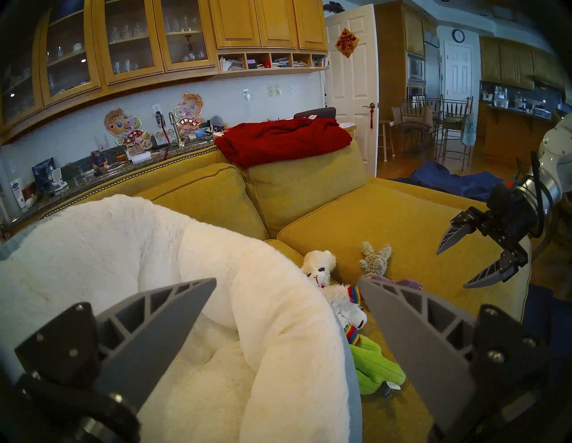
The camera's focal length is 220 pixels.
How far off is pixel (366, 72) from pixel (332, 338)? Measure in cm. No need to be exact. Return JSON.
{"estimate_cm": 284}
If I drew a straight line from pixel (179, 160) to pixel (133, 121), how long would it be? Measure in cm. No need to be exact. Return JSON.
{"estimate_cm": 127}
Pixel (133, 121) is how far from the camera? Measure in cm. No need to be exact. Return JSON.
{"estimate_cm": 156}
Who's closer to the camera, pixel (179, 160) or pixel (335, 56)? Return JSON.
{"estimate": "pixel (179, 160)"}
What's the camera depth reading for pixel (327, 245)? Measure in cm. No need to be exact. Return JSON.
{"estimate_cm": 62}
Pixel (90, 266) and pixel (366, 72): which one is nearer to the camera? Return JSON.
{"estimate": "pixel (90, 266)"}
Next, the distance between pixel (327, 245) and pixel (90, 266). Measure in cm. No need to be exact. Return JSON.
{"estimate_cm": 53}
